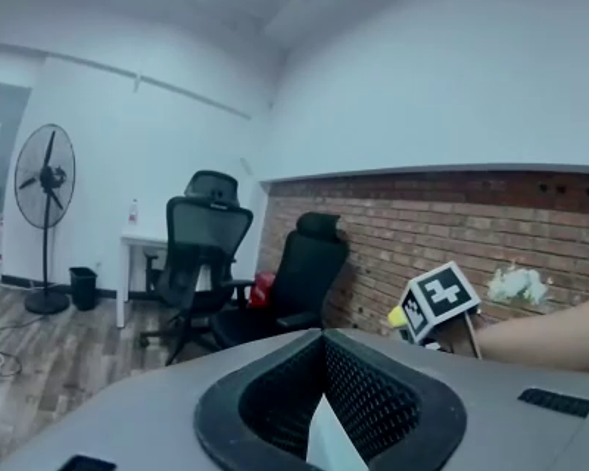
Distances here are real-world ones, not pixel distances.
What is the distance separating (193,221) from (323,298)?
847 millimetres

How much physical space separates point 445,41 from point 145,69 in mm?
2522

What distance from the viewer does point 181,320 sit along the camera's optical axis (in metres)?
1.684

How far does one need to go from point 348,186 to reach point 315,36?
5.957 feet

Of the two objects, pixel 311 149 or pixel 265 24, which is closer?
pixel 311 149

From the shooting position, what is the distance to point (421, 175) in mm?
1044

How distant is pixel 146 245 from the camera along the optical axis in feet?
5.179

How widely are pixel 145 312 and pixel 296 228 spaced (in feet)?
5.322

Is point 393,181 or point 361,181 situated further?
point 361,181

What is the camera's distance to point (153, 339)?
1.532 m

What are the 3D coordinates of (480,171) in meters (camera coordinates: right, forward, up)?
(0.842, 0.789, 0.284)

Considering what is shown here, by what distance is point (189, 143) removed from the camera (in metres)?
2.075

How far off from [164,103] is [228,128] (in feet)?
2.346

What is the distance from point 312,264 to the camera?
1.367 m

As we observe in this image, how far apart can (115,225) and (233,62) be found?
6.894 feet

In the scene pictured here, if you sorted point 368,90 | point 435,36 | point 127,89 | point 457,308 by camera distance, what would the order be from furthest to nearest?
point 127,89 → point 368,90 → point 435,36 → point 457,308

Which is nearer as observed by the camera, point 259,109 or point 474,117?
point 474,117

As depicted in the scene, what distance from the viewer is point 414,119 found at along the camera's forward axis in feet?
3.108

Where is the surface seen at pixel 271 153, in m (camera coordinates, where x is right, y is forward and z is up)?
(-0.243, 2.202, 0.835)

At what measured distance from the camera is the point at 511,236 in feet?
2.203

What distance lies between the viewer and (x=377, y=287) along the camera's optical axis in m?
1.214

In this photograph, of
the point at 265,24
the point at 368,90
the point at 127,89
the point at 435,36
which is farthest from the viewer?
the point at 265,24

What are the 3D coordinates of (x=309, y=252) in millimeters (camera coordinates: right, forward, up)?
(98, 1419, -109)
